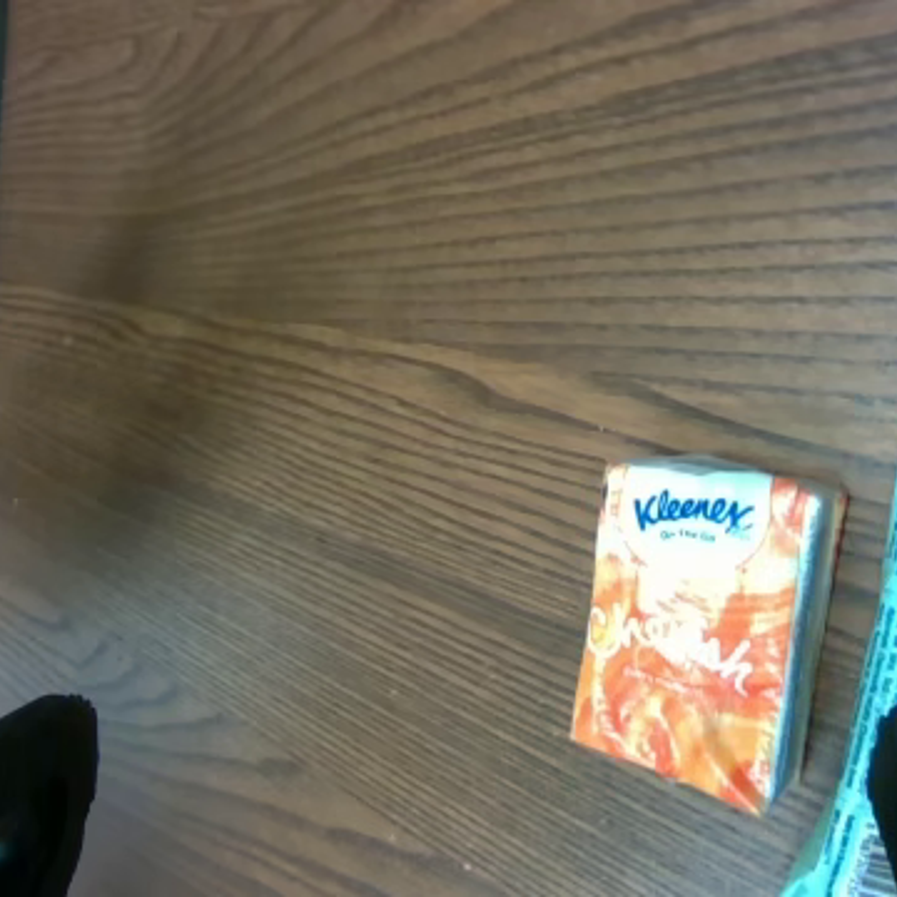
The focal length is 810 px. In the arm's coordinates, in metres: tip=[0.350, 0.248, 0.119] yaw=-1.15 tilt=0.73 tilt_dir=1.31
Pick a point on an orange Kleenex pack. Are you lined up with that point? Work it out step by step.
Orange Kleenex pack: at (721, 531)
Going straight down, the gripper lands at: (749, 608)
Offset right in the image ≈ -0.006 m
Offset up in the image ≈ 0.016 m
Image right, in the arm's axes = (cos(yaw), sin(yaw)) = (cos(-1.15), sin(-1.15)) = (0.408, -0.913)
Image up, in the arm's axes = (-sin(yaw), cos(yaw)) = (0.913, 0.408)
Move = offset right × image right + offset up × image up = -0.006 × (0.408, -0.913) + 0.016 × (0.913, 0.408) = (0.012, 0.012) m
Goal = tip + move = (0.350, 0.248) + (0.012, 0.012) = (0.362, 0.260) m
Distance to move = √(0.012² + 0.012²) = 0.017 m
Lined up (within 0.02 m)? 0.017 < 0.02, so yes
